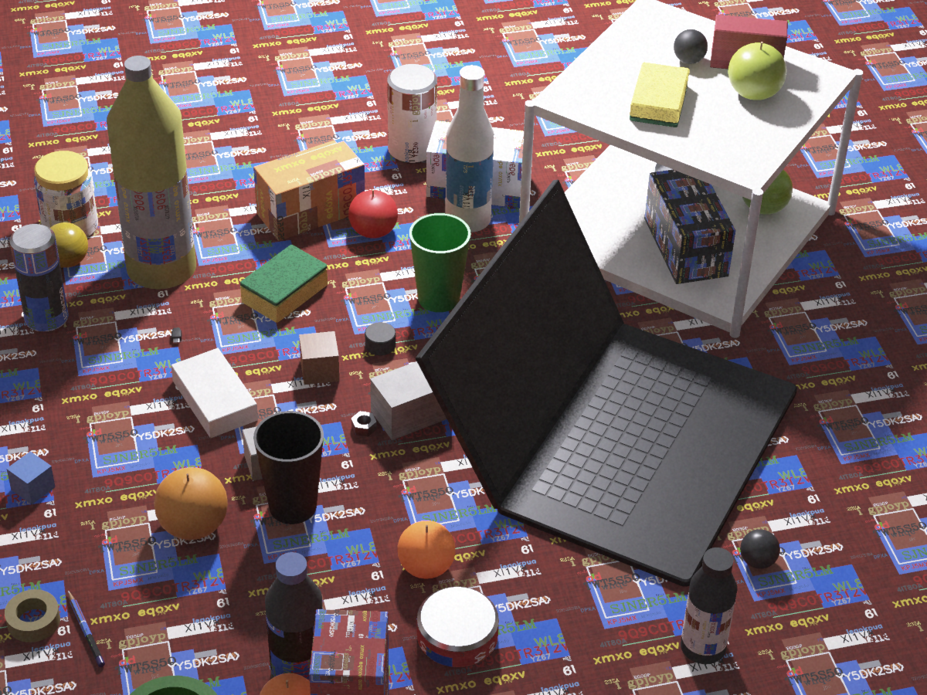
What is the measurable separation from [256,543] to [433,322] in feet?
1.336

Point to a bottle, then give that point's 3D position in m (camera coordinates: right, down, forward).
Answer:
(151, 181), at (-0.372, -0.198, 2.266)

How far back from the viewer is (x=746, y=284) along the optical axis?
228.2 centimetres

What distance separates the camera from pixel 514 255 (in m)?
2.164

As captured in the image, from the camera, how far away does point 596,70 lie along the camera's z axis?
2.356 m

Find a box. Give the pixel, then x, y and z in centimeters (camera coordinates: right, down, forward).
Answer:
(689, 226), at (27.8, -14.9, 234.9)

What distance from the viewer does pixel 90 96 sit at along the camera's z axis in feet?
8.770

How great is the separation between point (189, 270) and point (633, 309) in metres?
0.558

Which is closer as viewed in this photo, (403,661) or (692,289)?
(403,661)

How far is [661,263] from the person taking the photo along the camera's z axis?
2.415 meters

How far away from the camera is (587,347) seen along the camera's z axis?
227.2 centimetres

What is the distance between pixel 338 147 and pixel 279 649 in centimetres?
80.7

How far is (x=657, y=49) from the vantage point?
2.391m

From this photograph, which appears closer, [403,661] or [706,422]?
[403,661]

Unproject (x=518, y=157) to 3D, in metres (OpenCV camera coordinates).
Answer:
(0.072, -0.246, 2.468)

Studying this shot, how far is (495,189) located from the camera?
2498 millimetres

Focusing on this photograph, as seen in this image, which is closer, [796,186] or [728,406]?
[728,406]

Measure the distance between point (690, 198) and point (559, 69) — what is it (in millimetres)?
440

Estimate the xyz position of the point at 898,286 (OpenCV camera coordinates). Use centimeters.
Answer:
(55.1, -7.7, 241.5)
